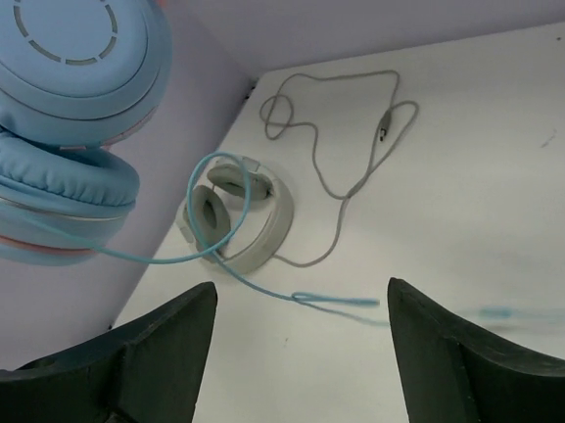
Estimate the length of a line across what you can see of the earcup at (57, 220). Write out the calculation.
Actual size ≈ 5.5 cm
Edges: (49, 265), (70, 153)
Size in the image = √((70 − 49)² + (265 − 153)²) = 114 px
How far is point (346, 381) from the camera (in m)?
0.424
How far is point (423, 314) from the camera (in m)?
0.105
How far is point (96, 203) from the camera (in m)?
0.175
